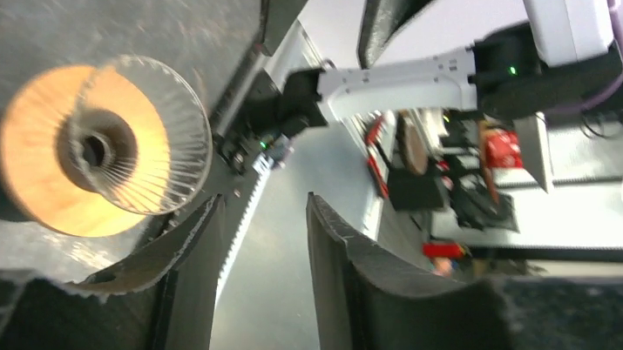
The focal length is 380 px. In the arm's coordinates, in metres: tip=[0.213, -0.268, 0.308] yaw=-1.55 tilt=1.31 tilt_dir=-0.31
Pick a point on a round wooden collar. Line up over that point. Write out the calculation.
Round wooden collar: at (71, 209)
Where the gripper would land: (79, 220)
Error right in the image ≈ -0.006 m
Error up in the image ≈ 0.007 m
Image right, in the arm's axes = (cos(yaw), sin(yaw)) = (cos(-1.55), sin(-1.55)) = (0.021, -1.000)
Image up, in the arm's axes = (-sin(yaw), cos(yaw)) = (1.000, 0.021)
Move = error right · image right + error up · image up = -0.006 · (0.021, -1.000) + 0.007 · (1.000, 0.021) = (0.007, 0.006) m
Goal = tip + move = (0.213, -0.268) + (0.007, 0.006) = (0.220, -0.262) m
Distance to move = √(0.007² + 0.006²) = 0.009 m
Lined up to begin with (within 0.02 m)? 0.009 < 0.02, so yes
